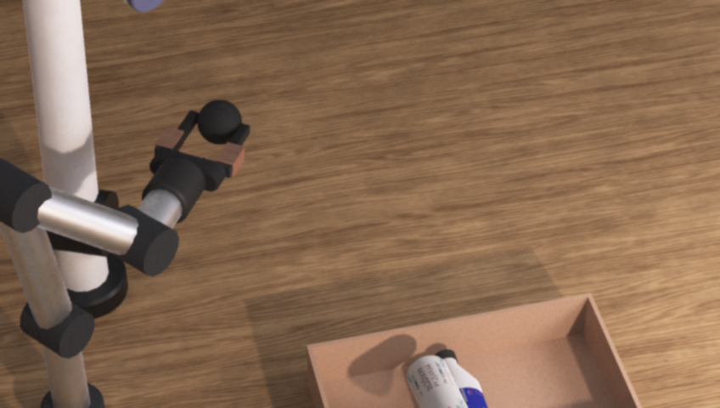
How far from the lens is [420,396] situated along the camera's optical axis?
87.25 inches

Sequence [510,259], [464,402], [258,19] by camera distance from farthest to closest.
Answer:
[258,19], [510,259], [464,402]

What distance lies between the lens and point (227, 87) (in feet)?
9.124

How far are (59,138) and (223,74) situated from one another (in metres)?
0.578

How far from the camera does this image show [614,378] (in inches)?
91.15

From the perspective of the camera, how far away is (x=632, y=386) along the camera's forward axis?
2359 mm

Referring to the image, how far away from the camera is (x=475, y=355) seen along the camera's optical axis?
239.3 cm

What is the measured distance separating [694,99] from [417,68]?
1.397 feet

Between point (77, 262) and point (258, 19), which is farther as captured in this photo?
point (258, 19)

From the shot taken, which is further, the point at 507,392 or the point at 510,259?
the point at 510,259

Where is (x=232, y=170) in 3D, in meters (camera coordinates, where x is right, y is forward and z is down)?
(-0.156, 2.216, -0.041)

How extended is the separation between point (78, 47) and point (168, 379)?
18.17 inches

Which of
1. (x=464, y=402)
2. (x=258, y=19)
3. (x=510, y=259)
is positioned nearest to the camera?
(x=464, y=402)

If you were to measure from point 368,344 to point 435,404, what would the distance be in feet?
0.589

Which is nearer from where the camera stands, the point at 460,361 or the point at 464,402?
the point at 464,402

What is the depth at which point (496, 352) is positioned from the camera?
7.865 ft

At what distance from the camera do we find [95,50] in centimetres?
284.4

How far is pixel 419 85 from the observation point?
2782mm

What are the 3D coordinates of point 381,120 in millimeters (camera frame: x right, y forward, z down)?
(32, 2726, -125)

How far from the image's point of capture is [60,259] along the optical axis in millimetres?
2401

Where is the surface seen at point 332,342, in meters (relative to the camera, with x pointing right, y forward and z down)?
(-0.035, 2.316, 0.176)

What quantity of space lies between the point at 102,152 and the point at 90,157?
37.6 cm

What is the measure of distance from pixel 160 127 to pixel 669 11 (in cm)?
83.9
